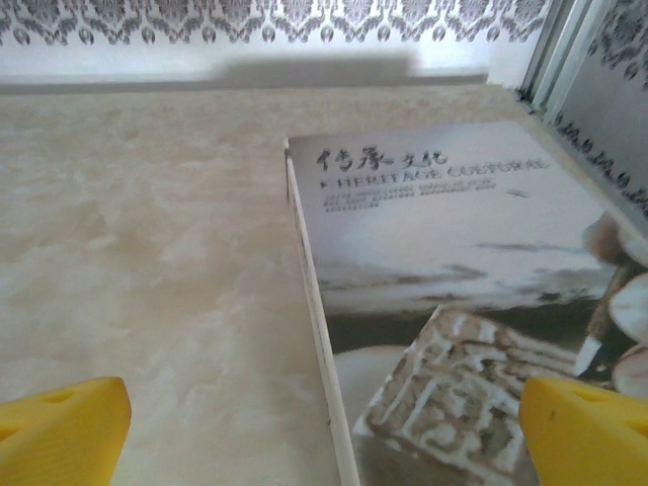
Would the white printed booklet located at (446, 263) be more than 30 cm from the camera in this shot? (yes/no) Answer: no
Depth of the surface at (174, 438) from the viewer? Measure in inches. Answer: Close to 6.8 in.
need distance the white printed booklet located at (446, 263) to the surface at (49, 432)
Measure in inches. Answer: roughly 6.6 in
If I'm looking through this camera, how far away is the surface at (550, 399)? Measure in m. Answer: Approximately 0.083 m.
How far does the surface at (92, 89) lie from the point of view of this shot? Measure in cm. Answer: Approximately 41.7 cm.
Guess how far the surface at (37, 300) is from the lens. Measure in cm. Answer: It's 22.0 cm away.
